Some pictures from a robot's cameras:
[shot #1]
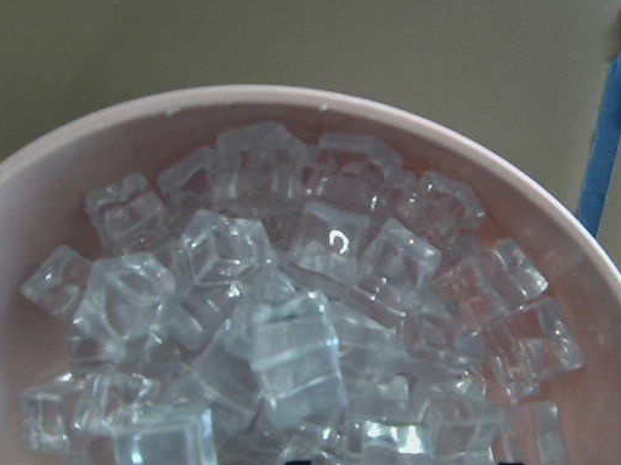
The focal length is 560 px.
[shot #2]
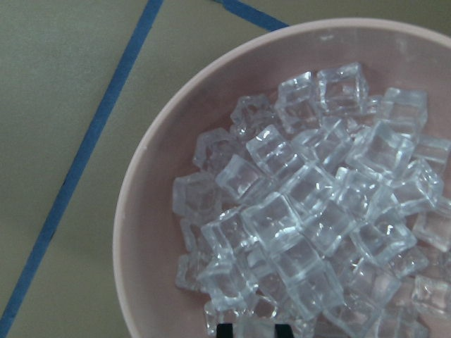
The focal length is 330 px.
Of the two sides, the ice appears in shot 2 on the right.
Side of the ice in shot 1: left.
